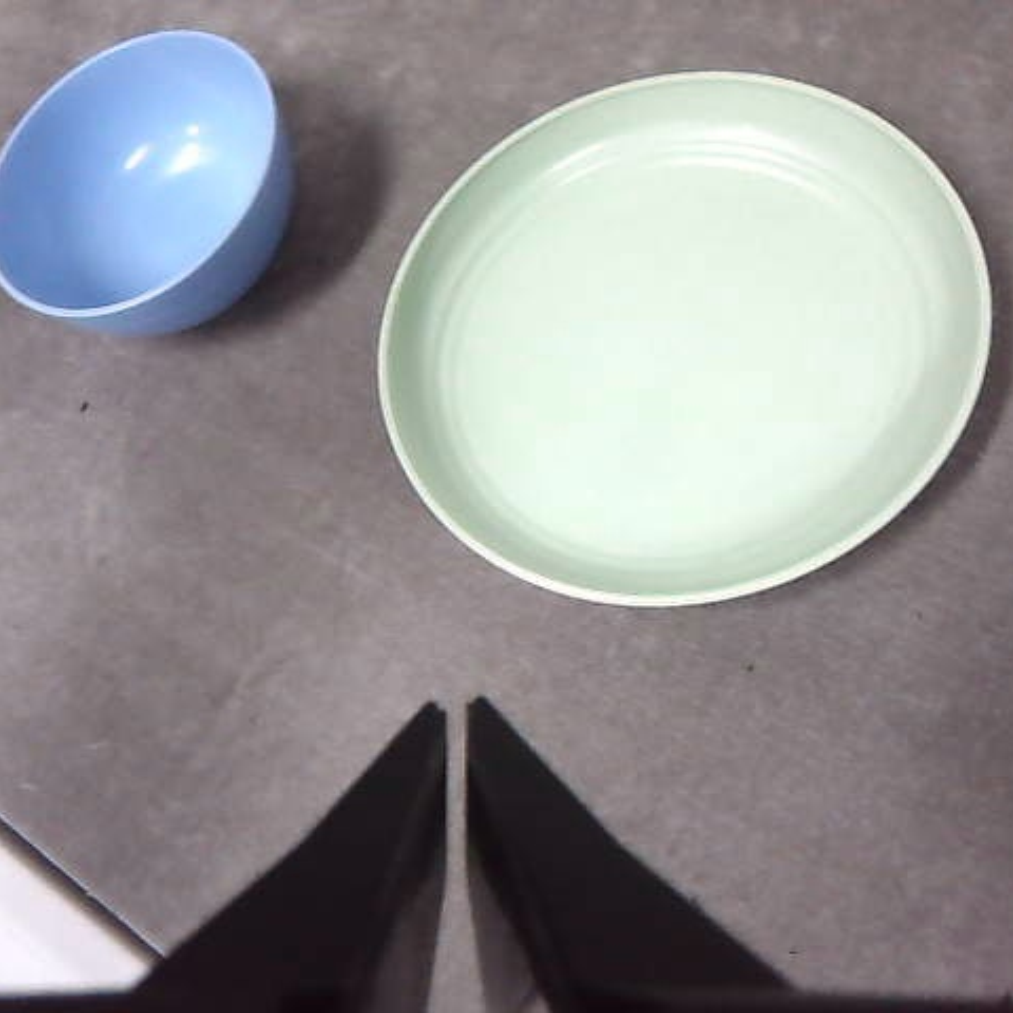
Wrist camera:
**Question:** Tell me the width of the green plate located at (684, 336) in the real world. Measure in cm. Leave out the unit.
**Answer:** 20

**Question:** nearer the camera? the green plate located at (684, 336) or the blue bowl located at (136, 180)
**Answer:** green plate

